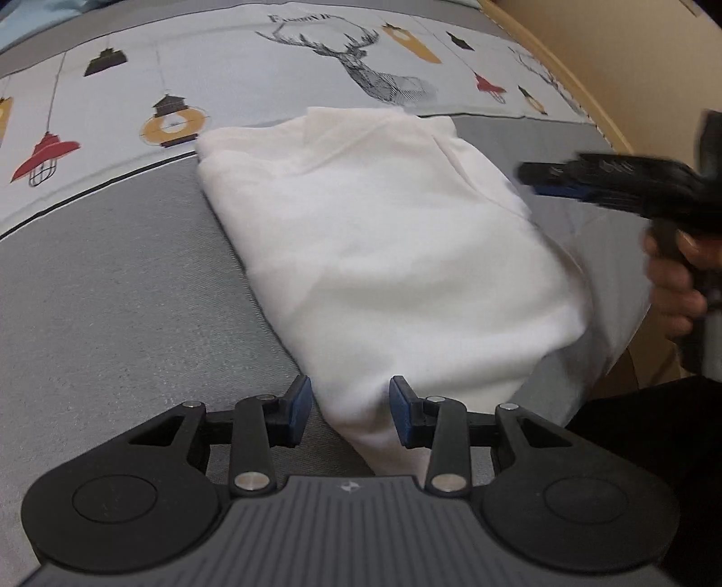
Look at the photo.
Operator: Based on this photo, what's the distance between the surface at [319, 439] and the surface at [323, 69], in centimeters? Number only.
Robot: 36.0
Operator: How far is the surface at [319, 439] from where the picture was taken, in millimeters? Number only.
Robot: 181
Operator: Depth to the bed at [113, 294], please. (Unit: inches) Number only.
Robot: 6.6
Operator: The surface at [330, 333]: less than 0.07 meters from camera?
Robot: no
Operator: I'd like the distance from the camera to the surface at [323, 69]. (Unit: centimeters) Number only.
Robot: 30.3
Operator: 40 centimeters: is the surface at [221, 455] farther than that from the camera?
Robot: no
